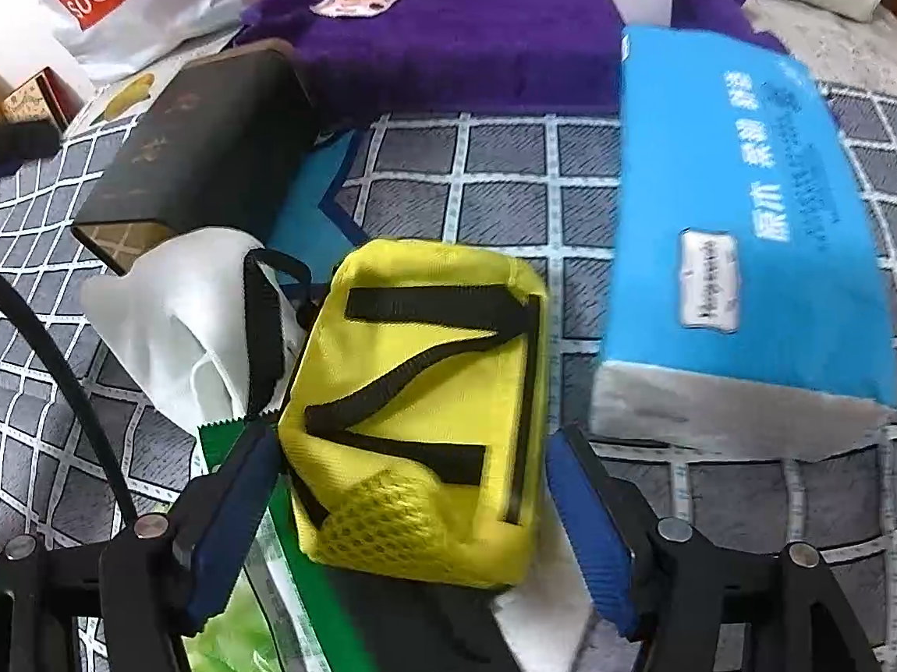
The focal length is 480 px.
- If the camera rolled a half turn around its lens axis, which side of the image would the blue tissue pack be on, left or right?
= left
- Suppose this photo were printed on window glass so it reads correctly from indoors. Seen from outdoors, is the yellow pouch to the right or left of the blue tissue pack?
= right
